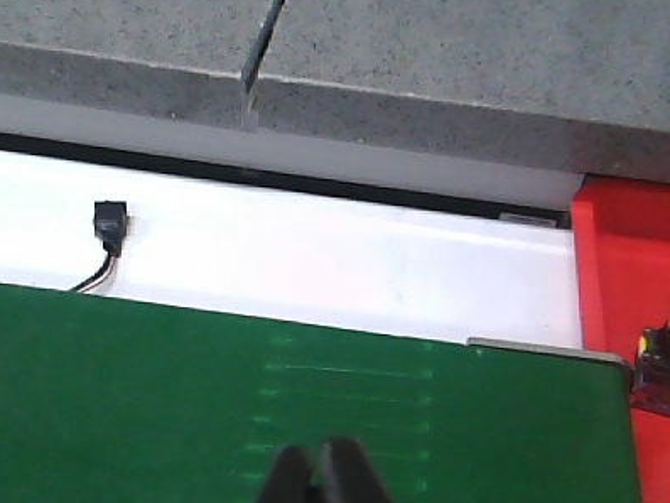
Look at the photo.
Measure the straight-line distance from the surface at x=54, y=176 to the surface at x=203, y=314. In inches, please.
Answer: about 9.2 inches
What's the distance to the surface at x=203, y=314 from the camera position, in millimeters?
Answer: about 409 millimeters
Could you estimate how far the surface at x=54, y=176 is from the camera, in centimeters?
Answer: about 58.2 centimeters
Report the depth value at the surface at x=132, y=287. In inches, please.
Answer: about 20.2 inches
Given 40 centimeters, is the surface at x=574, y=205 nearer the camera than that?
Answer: no
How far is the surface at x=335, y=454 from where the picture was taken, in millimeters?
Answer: about 107 millimeters
